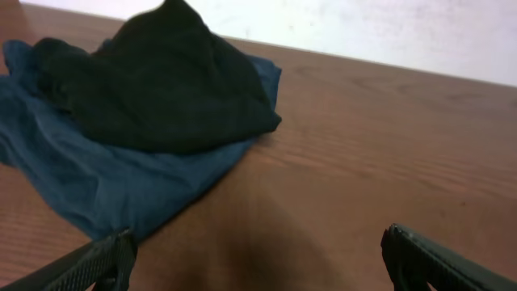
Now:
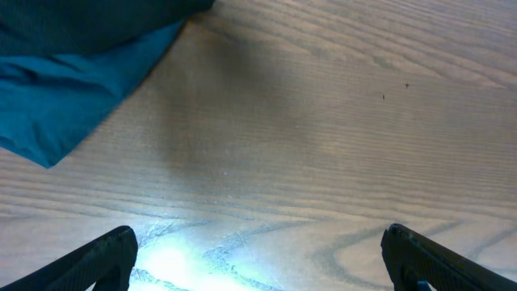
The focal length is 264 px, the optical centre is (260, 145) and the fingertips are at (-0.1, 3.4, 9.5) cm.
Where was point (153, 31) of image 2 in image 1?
[229, 145]
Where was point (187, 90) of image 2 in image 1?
[248, 198]
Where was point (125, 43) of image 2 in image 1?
[208, 150]
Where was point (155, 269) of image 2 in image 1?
out of view
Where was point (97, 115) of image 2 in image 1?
[174, 202]
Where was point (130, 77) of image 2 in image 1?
[207, 175]
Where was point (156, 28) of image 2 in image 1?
[232, 142]
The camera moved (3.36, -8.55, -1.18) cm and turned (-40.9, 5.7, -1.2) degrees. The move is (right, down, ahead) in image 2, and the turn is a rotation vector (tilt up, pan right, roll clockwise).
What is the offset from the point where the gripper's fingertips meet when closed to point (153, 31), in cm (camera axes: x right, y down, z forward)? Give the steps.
In image 1: (229, 145)
Lens distortion: small
Corrected for the turn = (229, 145) rotated by (40.9, -5.7, 1.2) degrees = (188, -88)
Shift in y = -88 − 31 = -119 px
Pixels from centre = -88 − 145 = -233 px
Depth = (focal length × move down − pixels from centre × move ahead) / shift = (264 × (-8.55) − (-233) × (-1.18)) / (-119) = (-2257.2 − 274.94) / (-119) = -2532.14 / (-119) = 21.3 cm
Right of the camera ≈ -8.8 cm
Down from the camera ≈ -9.3 cm
From the fingertips = (right, down, depth) − fingertips = (-8.8, -9.3, 21.3) − (-0.1, 3.4, 9.5) = (-8.7, -12.7, 11.8) cm
Between the fingers? no
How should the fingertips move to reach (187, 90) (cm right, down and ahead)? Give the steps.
In image 1: (248, 198)
Lens distortion: small
Corrected for the turn = (248, 198) rotated by (40.9, -5.7, 1.2) degrees = (218, -6)
Shift in y = -6 − 90 = -96 px
Pixels from centre = -6 − 145 = -151 px
Depth = (focal length × move down − pixels from centre × move ahead) / shift = (264 × (-8.55) − (-151) × (-1.18)) / (-96) = (-2257.2 − 178.18) / (-96) = -2435.38 / (-96) = 25.4 cm
Right of the camera = (x − centre x) × depth / focal length = (187 − 260) × 25.4 / 264 = -7.0 cm
Down from the camera = (y − centre y) × depth / focal length = (90 − 145) × 25.4 / 264 = -5.3 cm
From the fingertips = (right, down, depth) − fingertips = (-7.0, -5.3, 25.4) − (-0.1, 3.4, 9.5) = (-6.9, -8.7, 15.9) cm
Between the fingers? no
